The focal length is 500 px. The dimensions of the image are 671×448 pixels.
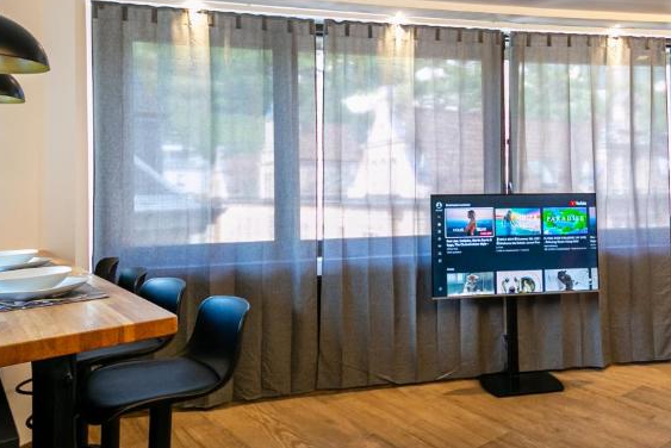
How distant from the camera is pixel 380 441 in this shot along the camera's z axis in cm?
261

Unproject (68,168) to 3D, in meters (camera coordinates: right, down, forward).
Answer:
(-1.48, -0.31, 3.10)

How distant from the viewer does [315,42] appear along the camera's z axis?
11.0ft

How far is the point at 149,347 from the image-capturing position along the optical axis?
6.72 ft

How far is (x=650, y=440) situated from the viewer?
2.37 m

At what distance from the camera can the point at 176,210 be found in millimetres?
3202

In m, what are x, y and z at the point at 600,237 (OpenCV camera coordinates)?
(1.99, 0.10, 3.48)

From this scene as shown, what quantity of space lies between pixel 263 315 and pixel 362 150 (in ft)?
4.07

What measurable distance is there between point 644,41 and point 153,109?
11.4 feet

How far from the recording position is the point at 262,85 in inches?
129

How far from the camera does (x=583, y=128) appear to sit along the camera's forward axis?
3.43m

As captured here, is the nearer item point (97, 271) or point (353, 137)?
point (97, 271)

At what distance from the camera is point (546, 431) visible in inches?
100

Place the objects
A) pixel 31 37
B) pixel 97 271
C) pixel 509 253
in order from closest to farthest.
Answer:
pixel 31 37
pixel 97 271
pixel 509 253

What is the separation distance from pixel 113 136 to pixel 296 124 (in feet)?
3.44

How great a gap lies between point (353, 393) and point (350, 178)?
1.42 m

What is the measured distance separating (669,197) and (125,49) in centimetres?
386

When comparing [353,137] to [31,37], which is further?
[353,137]

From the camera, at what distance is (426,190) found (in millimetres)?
3385

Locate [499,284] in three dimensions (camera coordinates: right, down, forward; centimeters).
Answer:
(111, 40, 319)

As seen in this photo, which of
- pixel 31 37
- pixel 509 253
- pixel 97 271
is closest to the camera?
pixel 31 37

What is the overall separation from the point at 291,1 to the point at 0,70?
179cm
